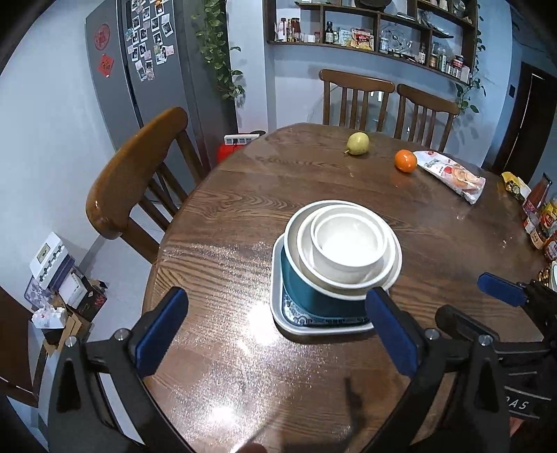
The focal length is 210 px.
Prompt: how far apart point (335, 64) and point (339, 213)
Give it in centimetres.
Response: 131.9 centimetres

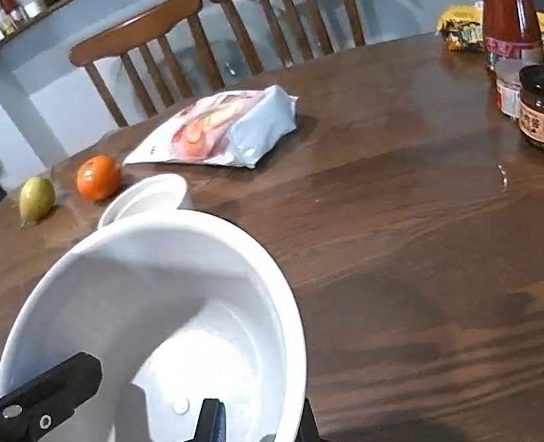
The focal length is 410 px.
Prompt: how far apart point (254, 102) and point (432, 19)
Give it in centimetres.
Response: 129.1 centimetres

